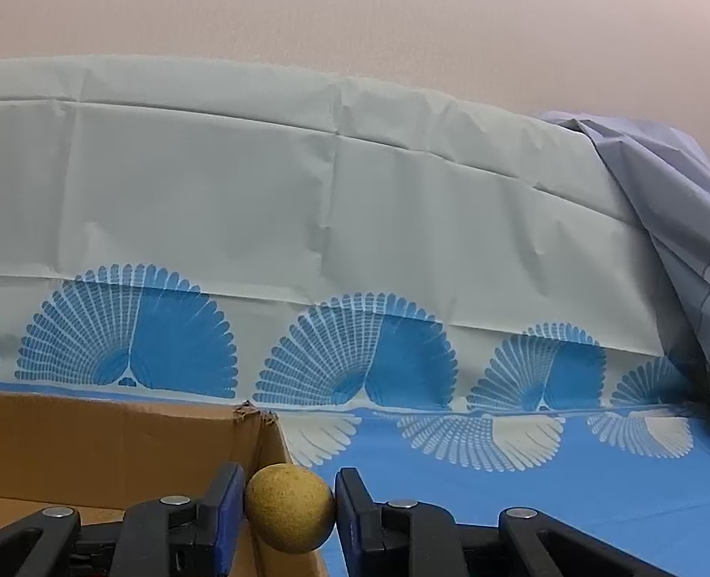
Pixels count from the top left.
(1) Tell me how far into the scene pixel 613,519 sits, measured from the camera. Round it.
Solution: roughly 52 centimeters
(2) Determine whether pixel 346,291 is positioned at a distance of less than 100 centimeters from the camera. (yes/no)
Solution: yes
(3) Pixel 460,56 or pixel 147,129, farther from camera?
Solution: pixel 460,56
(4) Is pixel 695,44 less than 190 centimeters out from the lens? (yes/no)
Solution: yes
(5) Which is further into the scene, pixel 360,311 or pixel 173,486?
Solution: pixel 360,311
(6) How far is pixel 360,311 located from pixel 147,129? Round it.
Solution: roughly 35 centimeters
